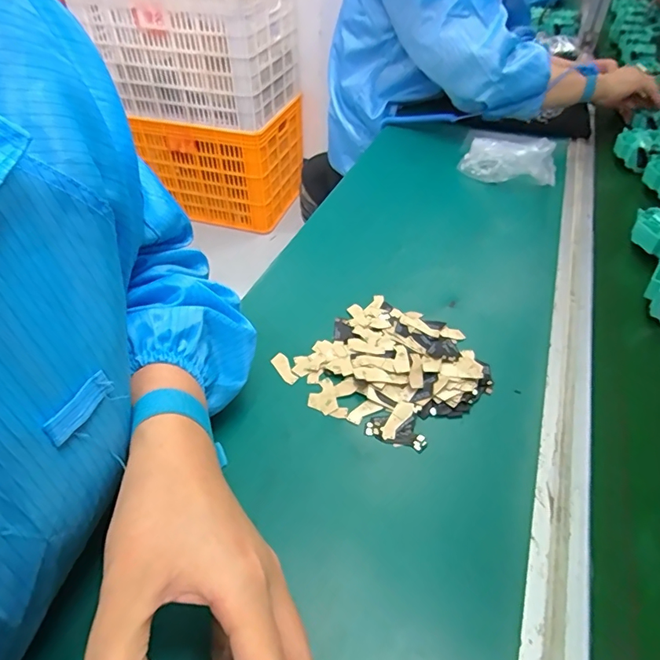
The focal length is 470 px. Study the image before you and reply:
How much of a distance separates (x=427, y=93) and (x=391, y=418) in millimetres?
677

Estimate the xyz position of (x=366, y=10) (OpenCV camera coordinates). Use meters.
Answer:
(0.063, -0.551, 0.809)

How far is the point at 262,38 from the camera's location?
154.2cm

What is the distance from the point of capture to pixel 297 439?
1.197 ft

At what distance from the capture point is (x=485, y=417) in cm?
38.3

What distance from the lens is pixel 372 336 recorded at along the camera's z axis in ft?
1.437

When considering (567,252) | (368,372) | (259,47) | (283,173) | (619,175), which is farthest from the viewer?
(283,173)

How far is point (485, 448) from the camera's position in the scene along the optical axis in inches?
14.29

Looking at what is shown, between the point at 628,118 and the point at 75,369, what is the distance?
3.173 ft

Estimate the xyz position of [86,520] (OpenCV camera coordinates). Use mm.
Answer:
(-122, 96, 235)

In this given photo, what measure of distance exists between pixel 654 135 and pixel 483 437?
25.58 inches

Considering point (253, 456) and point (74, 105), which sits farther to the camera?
point (253, 456)

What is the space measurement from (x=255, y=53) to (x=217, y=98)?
198 mm

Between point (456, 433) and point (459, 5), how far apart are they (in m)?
0.633

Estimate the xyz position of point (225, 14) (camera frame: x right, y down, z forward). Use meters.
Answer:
(-0.315, -0.946, 1.407)

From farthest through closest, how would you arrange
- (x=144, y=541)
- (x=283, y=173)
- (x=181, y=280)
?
(x=283, y=173) → (x=181, y=280) → (x=144, y=541)

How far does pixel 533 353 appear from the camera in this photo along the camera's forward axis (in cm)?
43.0

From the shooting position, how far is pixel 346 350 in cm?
42.5

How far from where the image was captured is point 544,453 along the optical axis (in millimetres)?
358

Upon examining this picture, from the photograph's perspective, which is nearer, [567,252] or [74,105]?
[74,105]

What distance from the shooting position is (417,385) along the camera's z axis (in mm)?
390

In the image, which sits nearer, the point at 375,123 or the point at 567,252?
the point at 567,252

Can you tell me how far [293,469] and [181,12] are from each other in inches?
63.05
